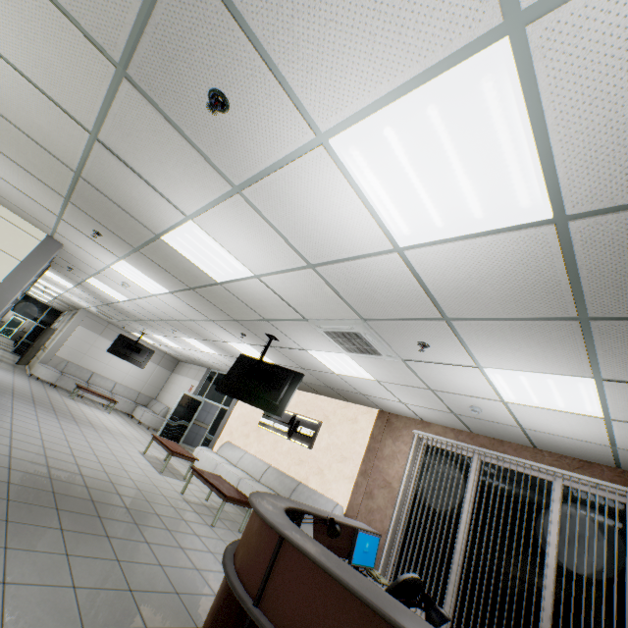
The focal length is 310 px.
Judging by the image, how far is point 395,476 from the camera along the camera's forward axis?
6449 mm

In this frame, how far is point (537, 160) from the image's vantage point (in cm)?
151

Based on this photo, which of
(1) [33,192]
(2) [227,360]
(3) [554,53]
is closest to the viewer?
(3) [554,53]

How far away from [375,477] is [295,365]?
9.57 feet

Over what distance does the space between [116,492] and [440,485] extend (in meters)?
5.70

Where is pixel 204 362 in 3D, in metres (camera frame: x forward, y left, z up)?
(13.14, 4.58, -2.03)

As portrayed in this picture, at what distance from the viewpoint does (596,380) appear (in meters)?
2.90

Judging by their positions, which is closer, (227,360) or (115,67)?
(115,67)

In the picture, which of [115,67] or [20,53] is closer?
[115,67]

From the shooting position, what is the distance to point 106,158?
2.99 m

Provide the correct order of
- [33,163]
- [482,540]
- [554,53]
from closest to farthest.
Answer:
[554,53] → [33,163] → [482,540]

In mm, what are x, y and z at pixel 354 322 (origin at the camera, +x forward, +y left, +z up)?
(3836, -497, -102)

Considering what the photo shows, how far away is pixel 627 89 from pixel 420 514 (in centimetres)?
672

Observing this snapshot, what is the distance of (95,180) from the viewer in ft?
11.3

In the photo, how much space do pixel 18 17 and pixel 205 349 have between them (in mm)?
8930

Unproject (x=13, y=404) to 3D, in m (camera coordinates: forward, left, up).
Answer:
(7.34, 7.03, -2.12)

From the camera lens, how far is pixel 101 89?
2.26 metres

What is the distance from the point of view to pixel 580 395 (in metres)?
3.23

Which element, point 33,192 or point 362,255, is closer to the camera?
point 362,255

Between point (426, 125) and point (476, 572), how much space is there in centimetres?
647

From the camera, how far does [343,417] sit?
8.09 metres

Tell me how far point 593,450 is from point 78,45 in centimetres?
689

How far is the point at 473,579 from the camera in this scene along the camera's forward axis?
16.4 feet
